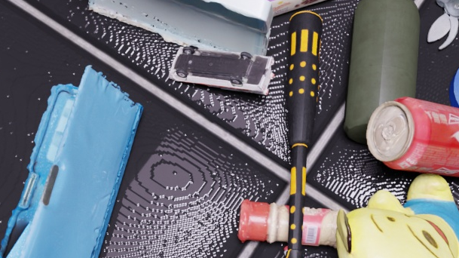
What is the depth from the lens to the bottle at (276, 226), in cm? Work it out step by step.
Edge pixels: (239, 220), (336, 226)
Real span parallel to the image plane ≈ 9.8 cm
Span in pixels = √((336 - 239)² + (226 - 220)²) = 97 px
Focal length ≈ 690 px
Depth = focal length × real span / span in pixels = 690 × 9.8 / 97 = 69.7 cm
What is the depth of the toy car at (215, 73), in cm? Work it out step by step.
Edge pixels: (172, 61), (271, 77)
Real span parallel to the image plane ≈ 10.4 cm
Span in pixels = √((271 - 172)² + (77 - 61)²) = 100 px
Depth = focal length × real span / span in pixels = 690 × 10.4 / 100 = 71.8 cm
